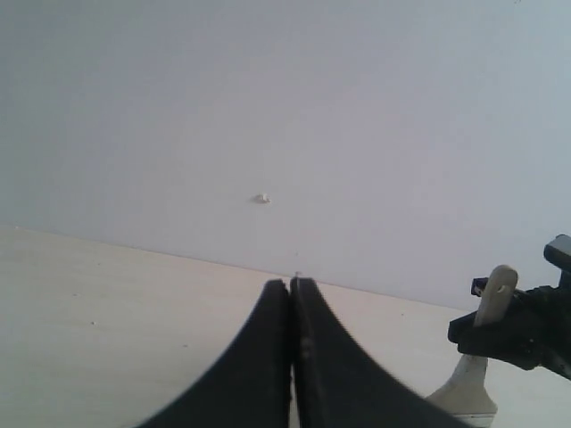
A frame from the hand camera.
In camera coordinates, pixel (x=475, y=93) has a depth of 718 millimeters.
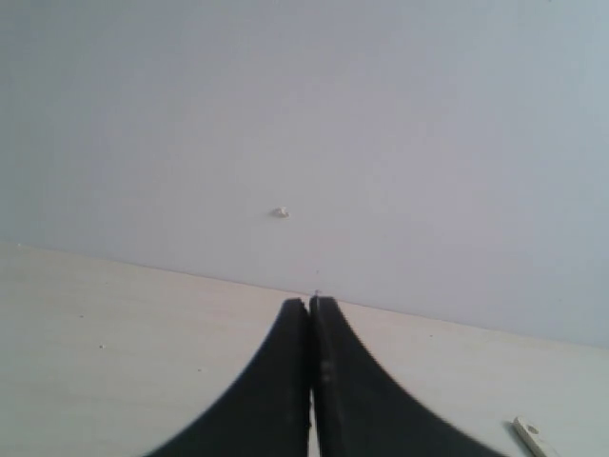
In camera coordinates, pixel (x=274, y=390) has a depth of 76 millimeters.
